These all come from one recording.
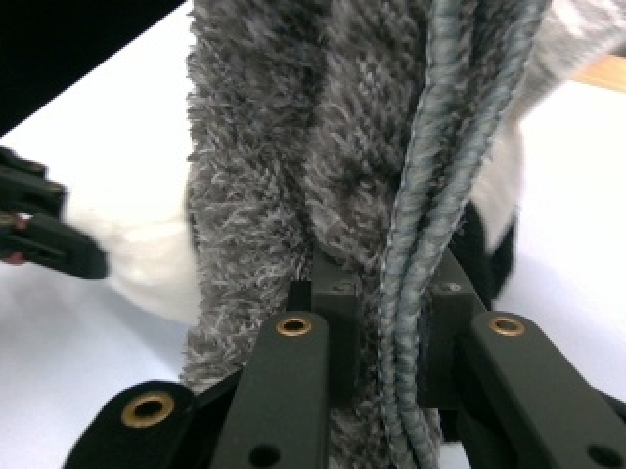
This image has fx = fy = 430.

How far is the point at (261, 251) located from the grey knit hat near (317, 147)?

0.033 m

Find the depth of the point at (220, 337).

0.115 m

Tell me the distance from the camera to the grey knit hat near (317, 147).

0.089 m

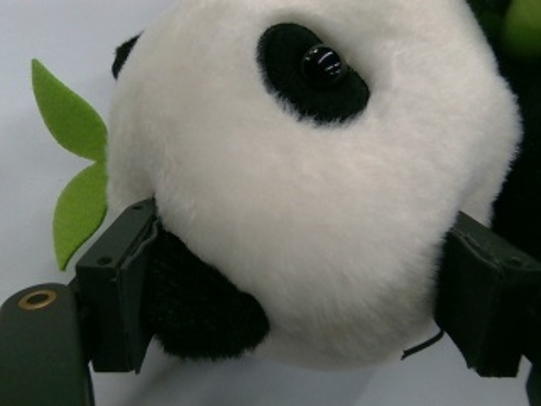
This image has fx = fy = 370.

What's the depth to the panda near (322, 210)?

0.072 m

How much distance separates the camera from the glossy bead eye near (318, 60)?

0.079 m

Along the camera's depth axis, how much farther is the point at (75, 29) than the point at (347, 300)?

0.121 m

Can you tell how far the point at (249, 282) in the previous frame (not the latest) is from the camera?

0.111 m

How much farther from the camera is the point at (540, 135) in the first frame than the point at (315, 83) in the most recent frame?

0.203 m

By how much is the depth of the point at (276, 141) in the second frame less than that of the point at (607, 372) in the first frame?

0.120 m

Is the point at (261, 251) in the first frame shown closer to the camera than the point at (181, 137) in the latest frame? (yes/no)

no

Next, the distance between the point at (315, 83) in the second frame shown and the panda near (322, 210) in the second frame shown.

0.027 m

